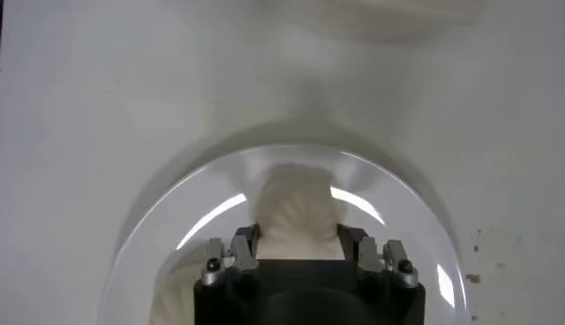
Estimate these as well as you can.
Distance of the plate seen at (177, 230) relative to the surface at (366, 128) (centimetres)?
Roughly 19.1 cm.

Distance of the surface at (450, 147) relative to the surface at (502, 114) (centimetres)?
Roughly 6.6 cm.

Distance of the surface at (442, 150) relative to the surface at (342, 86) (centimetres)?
Roughly 11.6 cm.

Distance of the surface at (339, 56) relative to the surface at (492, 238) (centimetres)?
Roughly 23.1 cm.

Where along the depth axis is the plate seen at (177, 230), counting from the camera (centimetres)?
Roughly 24.4 cm.

